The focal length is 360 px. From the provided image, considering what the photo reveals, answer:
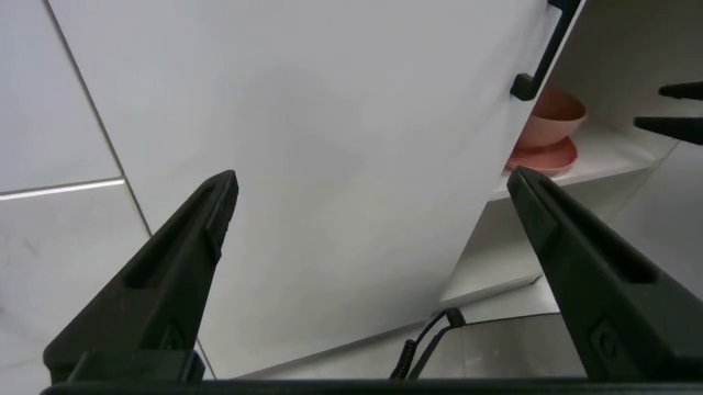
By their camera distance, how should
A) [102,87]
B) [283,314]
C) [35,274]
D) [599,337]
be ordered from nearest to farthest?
[599,337] → [102,87] → [35,274] → [283,314]

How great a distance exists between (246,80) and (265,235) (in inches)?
6.05

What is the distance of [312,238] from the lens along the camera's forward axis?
36.3 centimetres

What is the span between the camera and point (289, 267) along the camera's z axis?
385 millimetres

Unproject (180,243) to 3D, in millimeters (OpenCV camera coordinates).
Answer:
(-46, 10, 94)

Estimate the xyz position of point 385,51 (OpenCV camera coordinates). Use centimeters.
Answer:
(2.3, -10.7, 24.4)

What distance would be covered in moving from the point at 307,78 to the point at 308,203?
0.396 ft

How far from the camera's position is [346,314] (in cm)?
51.6

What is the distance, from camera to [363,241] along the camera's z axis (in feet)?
1.31

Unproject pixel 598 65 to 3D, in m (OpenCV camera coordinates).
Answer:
(0.459, -0.263, 0.654)

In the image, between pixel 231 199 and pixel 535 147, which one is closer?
pixel 231 199

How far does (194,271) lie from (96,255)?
255mm

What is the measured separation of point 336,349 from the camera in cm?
69.4

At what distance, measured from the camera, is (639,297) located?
2.97 inches

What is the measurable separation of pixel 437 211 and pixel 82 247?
34.3 cm

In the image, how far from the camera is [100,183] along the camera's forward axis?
0.24 meters

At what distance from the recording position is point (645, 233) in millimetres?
637

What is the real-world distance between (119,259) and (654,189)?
78.7 cm

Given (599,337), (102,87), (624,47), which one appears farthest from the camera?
(624,47)

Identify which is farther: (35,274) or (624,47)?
(624,47)

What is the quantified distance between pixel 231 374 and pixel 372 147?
0.42m

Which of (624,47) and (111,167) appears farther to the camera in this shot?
(624,47)

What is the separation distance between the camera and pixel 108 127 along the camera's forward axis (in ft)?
0.72
